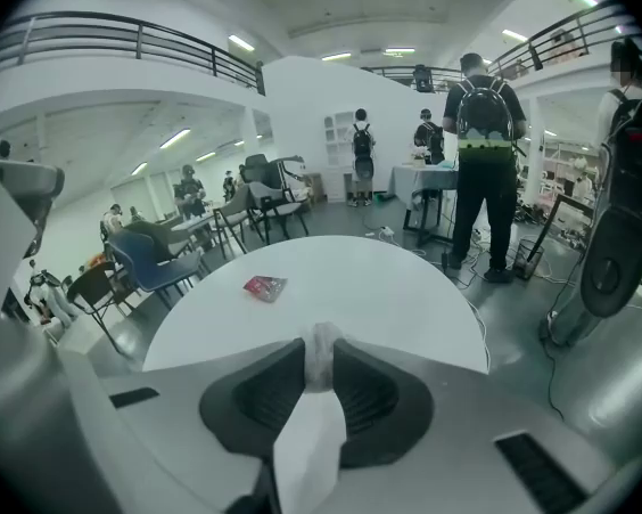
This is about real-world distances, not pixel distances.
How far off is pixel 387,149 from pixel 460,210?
312.4cm

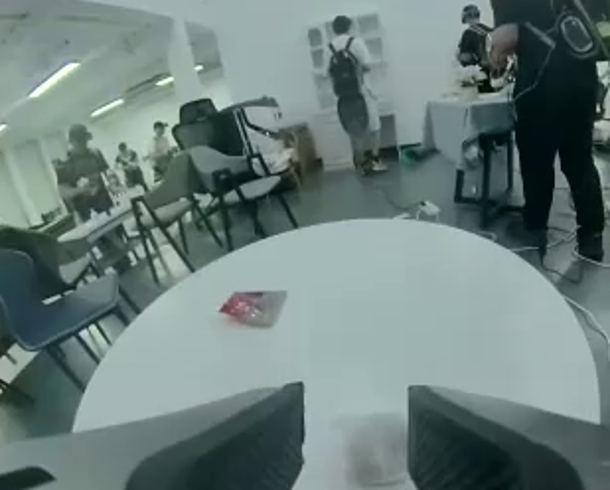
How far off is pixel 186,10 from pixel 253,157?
294.0cm

